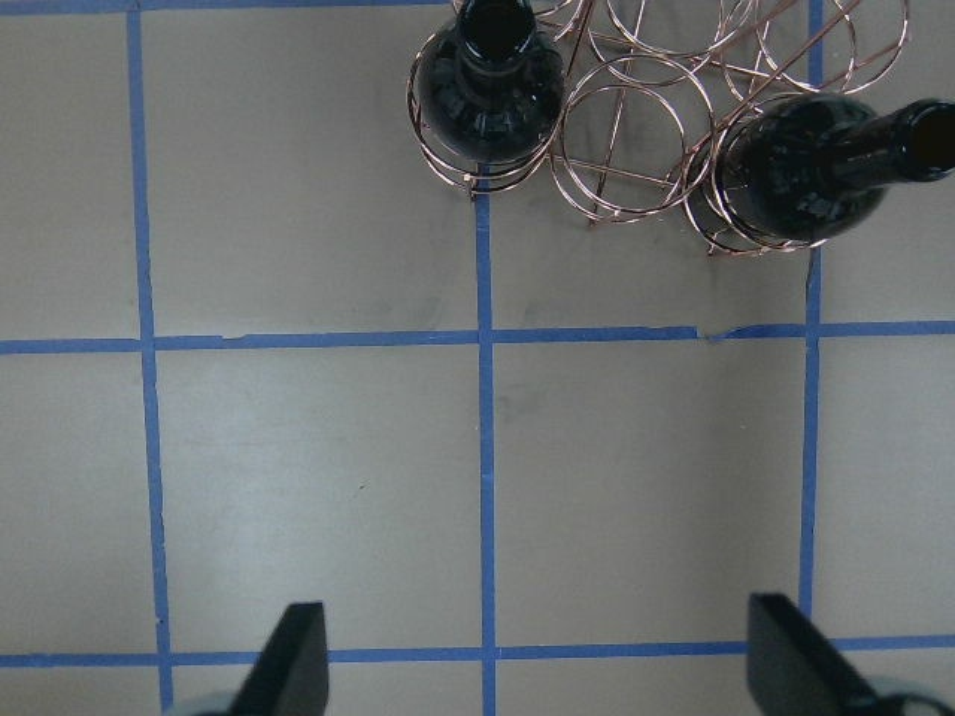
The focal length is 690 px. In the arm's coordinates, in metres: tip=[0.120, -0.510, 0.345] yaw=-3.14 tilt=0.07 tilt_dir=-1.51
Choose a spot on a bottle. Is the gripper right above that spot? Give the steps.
Bottle: pixel (493, 70)
Going straight down, the gripper lands at: (501, 425)
Gap right in the picture ≈ -0.006 m
Gap up in the picture ≈ 0.158 m
Picture right, in the arm's axes = (cos(yaw), sin(yaw)) = (cos(-3.14), sin(-3.14)) = (-1.000, -0.002)
Picture up, in the arm's axes = (-sin(yaw), cos(yaw)) = (0.002, -1.000)
Move = gap right × picture right + gap up × picture up = -0.006 × (-1.000, -0.002) + 0.158 × (0.002, -1.000) = (0.006, -0.158) m
Target = tip + move = (0.120, -0.510) + (0.006, -0.158) = (0.126, -0.668) m
Distance to move = √(0.006² + (-0.158)²) = 0.158 m
Lined up (within 0.02 m)? 0.158 ≥ 0.02, so no
